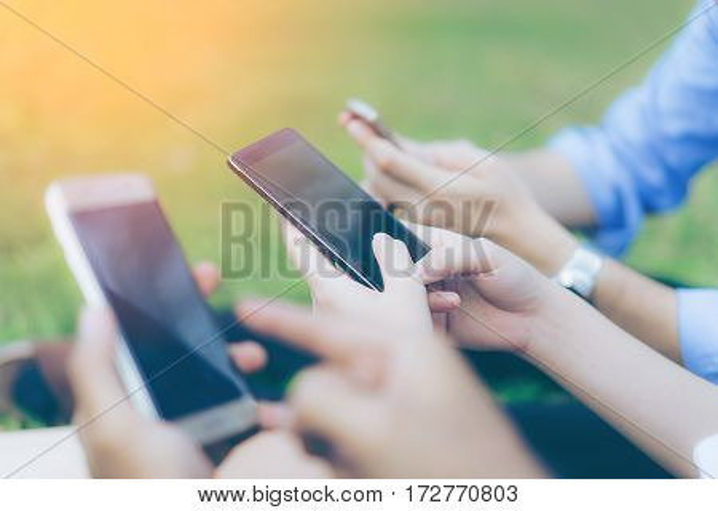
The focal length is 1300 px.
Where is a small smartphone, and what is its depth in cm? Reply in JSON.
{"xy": [150, 308], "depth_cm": 56.6}
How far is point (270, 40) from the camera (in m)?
0.633
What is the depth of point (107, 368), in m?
0.557
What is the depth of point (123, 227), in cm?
57.7
